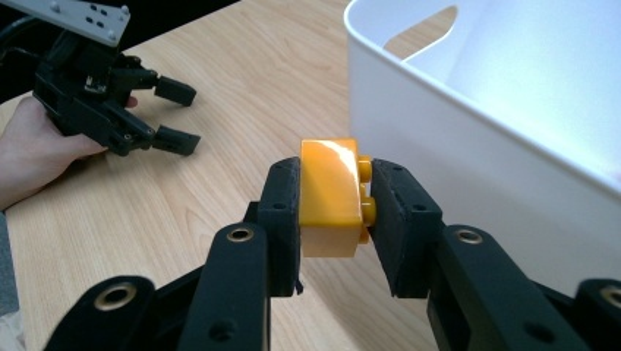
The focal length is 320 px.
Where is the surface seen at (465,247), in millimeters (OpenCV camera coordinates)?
(33, 15, 66)

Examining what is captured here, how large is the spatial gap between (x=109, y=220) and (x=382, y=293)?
0.798ft

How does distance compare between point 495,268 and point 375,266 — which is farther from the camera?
point 375,266

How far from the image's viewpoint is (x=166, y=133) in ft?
0.950

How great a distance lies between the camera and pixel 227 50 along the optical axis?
43.6 cm

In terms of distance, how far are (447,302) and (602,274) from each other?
0.083 m

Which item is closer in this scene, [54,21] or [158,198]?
[54,21]

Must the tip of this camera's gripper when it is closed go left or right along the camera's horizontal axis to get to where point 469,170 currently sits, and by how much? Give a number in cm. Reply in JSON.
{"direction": "right", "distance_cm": 6.0}

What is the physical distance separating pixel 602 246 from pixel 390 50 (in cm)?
34.3

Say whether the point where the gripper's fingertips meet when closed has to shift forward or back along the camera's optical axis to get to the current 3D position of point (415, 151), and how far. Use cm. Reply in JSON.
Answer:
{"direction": "forward", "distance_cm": 5.0}

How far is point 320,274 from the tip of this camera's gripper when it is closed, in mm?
139

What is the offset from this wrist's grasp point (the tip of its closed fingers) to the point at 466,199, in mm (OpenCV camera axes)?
(65, 5, 36)

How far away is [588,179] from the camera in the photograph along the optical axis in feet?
0.312

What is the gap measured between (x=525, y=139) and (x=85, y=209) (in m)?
0.340

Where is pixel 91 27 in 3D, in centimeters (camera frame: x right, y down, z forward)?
(-16.3, -11.1, 23.5)

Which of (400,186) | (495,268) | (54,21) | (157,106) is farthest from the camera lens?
(157,106)

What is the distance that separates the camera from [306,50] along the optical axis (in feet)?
1.364

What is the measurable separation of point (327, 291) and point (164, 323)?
7.02 inches

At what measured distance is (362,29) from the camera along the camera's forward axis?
0.614 ft

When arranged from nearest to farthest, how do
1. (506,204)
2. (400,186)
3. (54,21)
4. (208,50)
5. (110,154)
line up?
(400,186) < (506,204) < (54,21) < (110,154) < (208,50)

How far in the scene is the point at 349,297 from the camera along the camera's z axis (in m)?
0.222

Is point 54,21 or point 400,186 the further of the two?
point 54,21

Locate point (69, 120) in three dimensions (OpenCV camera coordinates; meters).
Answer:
(-0.201, -0.046, 0.264)

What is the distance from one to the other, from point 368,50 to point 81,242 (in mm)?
282

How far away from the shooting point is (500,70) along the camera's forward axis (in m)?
0.277

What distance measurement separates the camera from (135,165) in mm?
321

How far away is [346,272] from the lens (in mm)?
233
